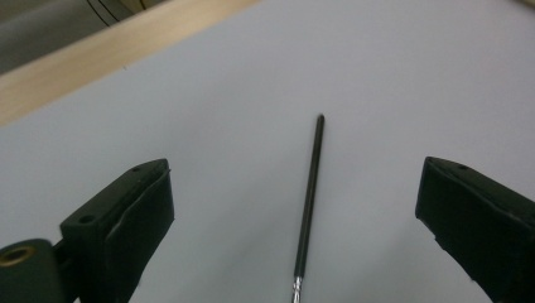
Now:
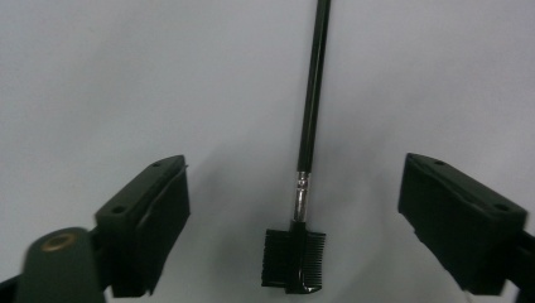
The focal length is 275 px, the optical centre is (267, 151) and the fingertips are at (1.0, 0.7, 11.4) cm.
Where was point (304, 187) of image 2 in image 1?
[299, 289]
